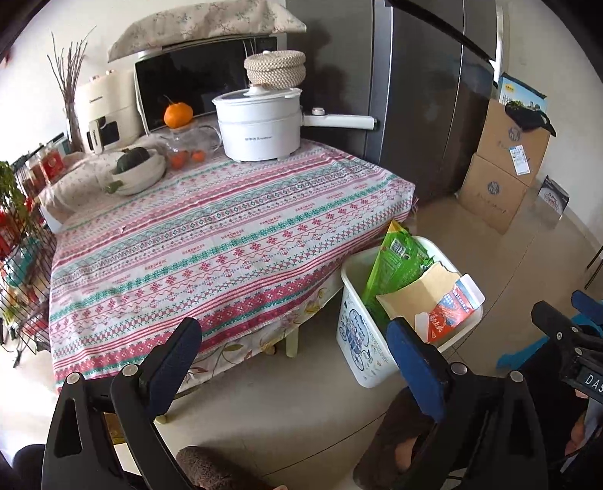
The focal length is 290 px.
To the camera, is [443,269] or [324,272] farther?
[443,269]

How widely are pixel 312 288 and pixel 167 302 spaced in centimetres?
21.5

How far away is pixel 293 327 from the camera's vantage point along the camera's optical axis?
362 millimetres

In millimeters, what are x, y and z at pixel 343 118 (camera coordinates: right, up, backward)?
(117, 349, -580)

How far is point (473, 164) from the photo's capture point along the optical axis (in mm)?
886

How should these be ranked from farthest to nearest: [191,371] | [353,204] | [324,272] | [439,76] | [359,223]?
1. [439,76]
2. [353,204]
3. [359,223]
4. [324,272]
5. [191,371]

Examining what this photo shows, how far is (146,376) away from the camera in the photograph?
5.4 cm

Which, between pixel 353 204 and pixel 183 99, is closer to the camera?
pixel 353 204

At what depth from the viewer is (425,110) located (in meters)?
0.61

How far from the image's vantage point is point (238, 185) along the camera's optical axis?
0.52 metres

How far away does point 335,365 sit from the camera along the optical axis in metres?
0.52

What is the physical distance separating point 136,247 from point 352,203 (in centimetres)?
42.7

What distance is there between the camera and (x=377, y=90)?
0.54 meters

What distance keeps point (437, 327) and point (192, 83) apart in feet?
2.88

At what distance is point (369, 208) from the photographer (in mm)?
431

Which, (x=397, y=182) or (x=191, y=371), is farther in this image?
(x=397, y=182)

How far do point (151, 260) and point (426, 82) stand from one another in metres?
0.86

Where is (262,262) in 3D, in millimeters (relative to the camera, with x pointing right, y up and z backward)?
(-58, -26, -345)

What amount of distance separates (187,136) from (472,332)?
102.8 cm

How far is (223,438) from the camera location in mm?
380

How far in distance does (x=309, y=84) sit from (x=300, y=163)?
0.49 metres

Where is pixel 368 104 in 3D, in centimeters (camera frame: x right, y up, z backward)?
(20.2, 42.1, -59.8)

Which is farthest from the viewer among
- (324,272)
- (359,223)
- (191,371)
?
(359,223)
